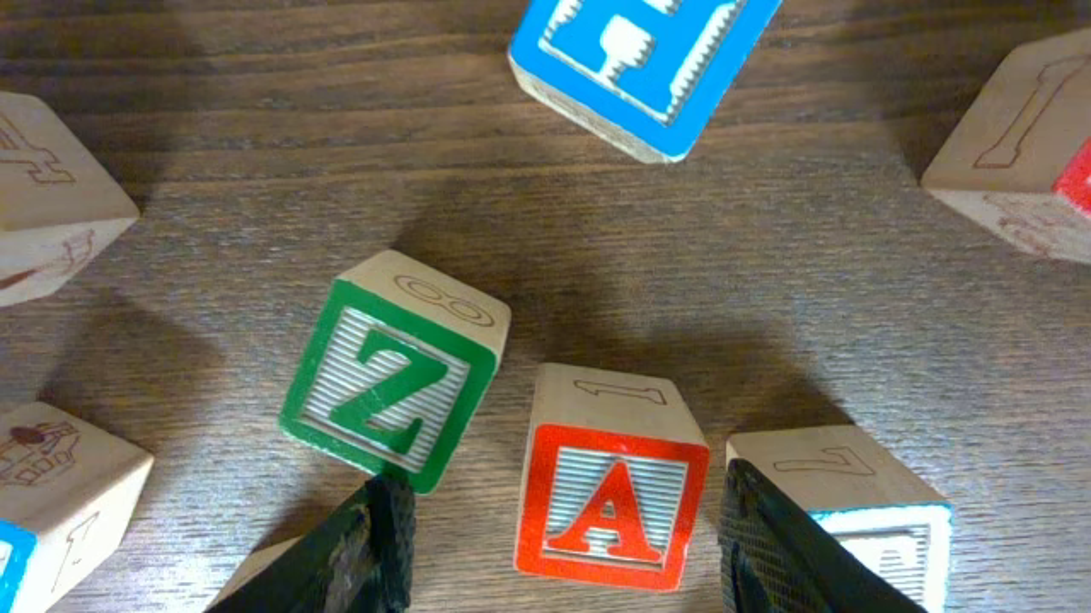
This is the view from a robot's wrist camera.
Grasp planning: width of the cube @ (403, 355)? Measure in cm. Approximately 2.9 cm
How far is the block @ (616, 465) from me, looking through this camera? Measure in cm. Approximately 9.5 cm
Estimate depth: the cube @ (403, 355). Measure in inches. Approximately 3.6 in
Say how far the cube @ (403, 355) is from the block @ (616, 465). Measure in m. Approximately 0.041 m
